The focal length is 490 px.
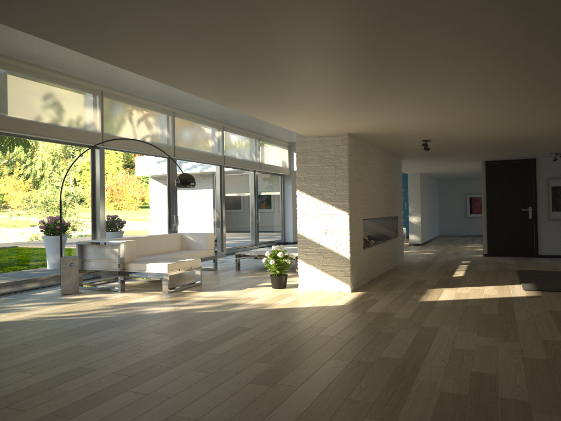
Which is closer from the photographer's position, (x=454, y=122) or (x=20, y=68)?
(x=454, y=122)

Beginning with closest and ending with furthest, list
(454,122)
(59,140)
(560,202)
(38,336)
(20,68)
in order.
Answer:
(38,336) < (454,122) < (20,68) < (59,140) < (560,202)

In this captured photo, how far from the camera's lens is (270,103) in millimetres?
4225

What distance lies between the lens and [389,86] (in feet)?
12.2

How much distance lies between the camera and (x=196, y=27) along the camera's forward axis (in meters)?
2.45

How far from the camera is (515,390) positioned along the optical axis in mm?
2696

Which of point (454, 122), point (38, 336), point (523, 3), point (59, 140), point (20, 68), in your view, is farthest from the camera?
point (59, 140)

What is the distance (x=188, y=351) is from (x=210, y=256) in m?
4.78

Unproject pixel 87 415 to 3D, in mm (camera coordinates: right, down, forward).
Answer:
(-974, 1070, 2458)

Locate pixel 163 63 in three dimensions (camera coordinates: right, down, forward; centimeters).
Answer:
(-73, -88, 305)

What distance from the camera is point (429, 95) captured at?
4.03m

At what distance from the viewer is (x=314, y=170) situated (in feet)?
20.2

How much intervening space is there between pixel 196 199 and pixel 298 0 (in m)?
8.28

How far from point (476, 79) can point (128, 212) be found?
6.31 meters

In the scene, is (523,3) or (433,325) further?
(433,325)

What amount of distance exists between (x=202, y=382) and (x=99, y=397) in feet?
1.90

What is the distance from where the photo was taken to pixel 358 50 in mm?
2855

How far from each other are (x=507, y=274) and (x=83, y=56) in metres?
6.72

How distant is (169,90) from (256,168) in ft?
15.7

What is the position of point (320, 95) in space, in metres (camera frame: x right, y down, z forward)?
(0.32, -0.89, 3.95)

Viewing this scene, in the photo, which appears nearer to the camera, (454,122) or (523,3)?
(523,3)

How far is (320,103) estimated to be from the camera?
4282mm

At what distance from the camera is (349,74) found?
11.0 ft
